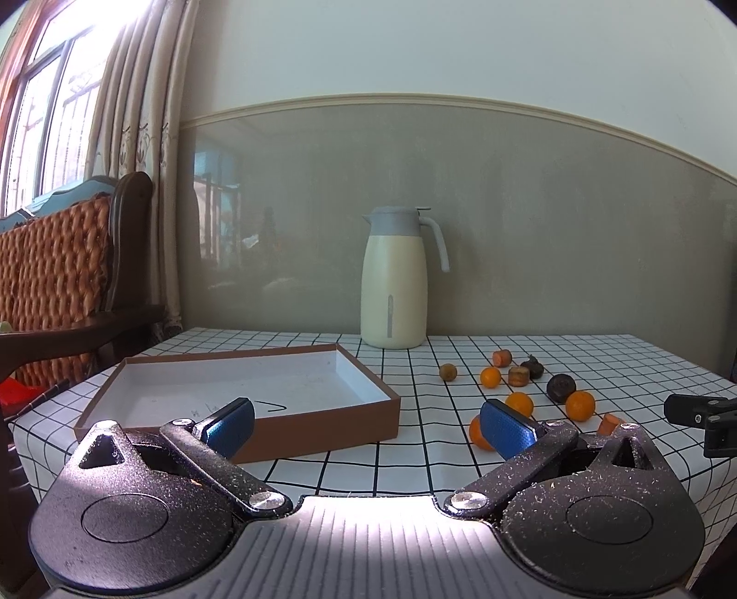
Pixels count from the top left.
What's the distance to pixel [338, 155] from the camera position?
A) 44.7 cm
B) 73.3 cm
Answer: B
What's the camera depth reading for pixel [110, 201]?
A) 61.9 cm
B) 129.0 cm
Answer: A
Is pixel [657, 372] nearer the camera than pixel [193, 341], or is it the reverse?
A) pixel [193, 341]
B) pixel [657, 372]
Answer: B
Along the viewing direction, how far away is pixel [427, 356]?
A) 134.5 cm
B) 62.0 cm
C) 91.3 cm
Answer: B
How much distance separates the camera from pixel [558, 426]?
A) 14.6 cm
B) 9.0 cm
Answer: B
